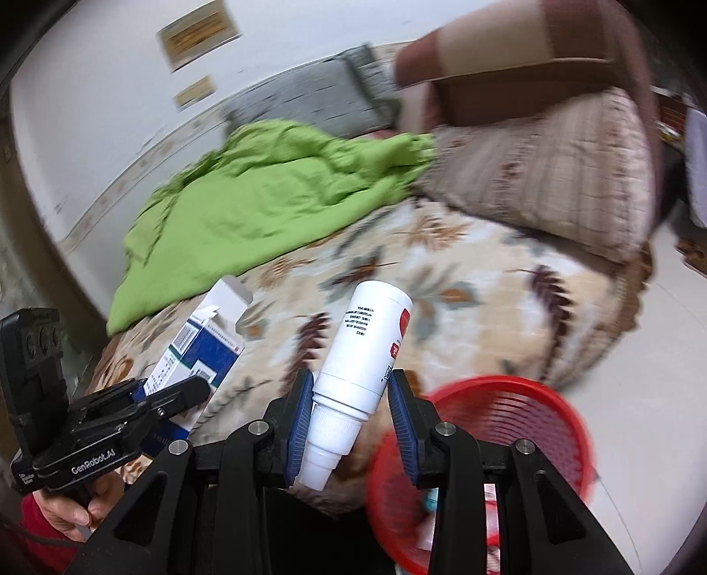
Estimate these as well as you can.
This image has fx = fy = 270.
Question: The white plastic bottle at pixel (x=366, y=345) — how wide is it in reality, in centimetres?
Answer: 2.8 cm or so.

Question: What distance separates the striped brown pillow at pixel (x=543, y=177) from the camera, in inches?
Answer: Maybe 13.2 in.

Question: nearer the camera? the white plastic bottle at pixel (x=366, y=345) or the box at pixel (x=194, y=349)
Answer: The white plastic bottle is in front.

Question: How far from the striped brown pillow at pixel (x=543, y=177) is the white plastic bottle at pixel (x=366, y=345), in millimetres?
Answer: Best guess: 461 mm.

